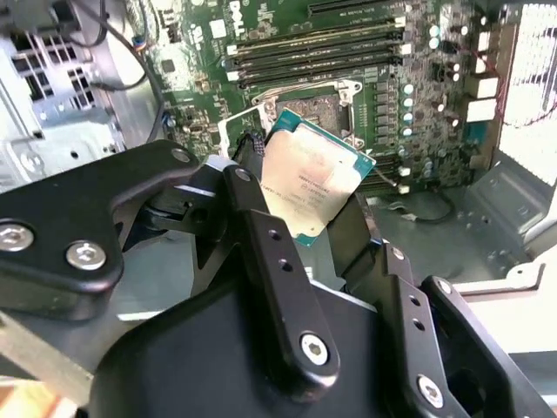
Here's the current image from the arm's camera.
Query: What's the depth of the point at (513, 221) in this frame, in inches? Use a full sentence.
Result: From the lens, the point at (513, 221) is about 10.0 in away.
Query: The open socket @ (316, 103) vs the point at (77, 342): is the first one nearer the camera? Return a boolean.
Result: false
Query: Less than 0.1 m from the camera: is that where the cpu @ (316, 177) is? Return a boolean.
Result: false
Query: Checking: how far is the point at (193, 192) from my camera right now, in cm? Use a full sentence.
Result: The point at (193, 192) appears at a camera distance of 10.4 cm.
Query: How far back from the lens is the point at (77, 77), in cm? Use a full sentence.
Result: From the viewpoint of this photo, the point at (77, 77) is 31.7 cm away.
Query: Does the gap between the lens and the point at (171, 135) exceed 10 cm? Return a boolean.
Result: true
